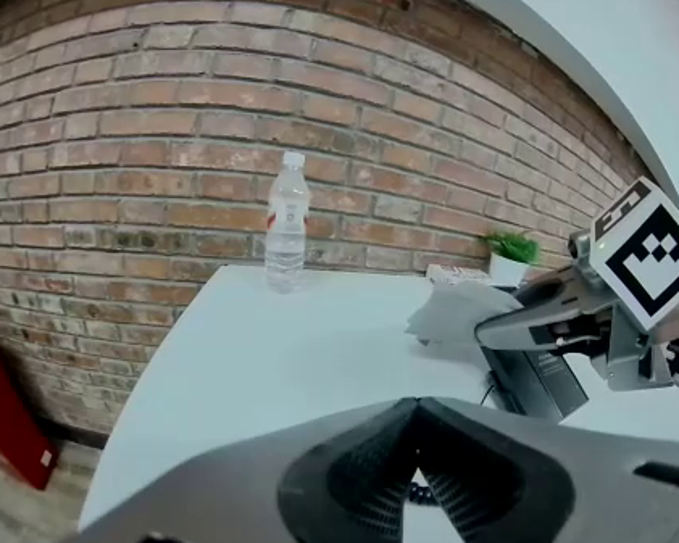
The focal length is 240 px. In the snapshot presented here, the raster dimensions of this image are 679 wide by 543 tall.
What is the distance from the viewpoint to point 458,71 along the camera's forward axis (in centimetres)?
43.2

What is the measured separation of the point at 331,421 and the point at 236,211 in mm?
496

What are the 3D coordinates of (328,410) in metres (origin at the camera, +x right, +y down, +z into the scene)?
(-0.016, 0.131, 0.217)

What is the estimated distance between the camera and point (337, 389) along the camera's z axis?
0.244 metres

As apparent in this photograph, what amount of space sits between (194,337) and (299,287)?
0.210 m

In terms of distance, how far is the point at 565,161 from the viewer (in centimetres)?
52.5

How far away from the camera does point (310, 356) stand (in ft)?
0.953

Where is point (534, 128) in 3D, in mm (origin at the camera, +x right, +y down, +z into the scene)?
(517, -425, 485)

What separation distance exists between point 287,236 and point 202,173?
24.9 cm

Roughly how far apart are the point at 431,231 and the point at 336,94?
0.373 m

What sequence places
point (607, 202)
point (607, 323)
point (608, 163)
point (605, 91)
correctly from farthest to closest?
point (607, 202), point (608, 163), point (605, 91), point (607, 323)

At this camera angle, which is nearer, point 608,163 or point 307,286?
point 307,286

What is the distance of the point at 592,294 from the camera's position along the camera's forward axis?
107mm

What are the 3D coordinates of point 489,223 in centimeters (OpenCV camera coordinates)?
(40.3, -14.0, 57.6)

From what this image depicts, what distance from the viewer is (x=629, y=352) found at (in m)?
0.083

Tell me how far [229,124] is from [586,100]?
1048mm

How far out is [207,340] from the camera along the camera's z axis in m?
0.295

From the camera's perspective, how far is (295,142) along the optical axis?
0.468 m

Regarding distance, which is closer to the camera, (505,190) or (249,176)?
(249,176)

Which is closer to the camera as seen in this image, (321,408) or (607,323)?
(607,323)

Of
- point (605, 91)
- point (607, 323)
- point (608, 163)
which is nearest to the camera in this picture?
point (607, 323)

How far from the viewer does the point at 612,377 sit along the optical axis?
0.107 m

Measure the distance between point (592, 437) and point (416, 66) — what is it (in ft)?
2.101
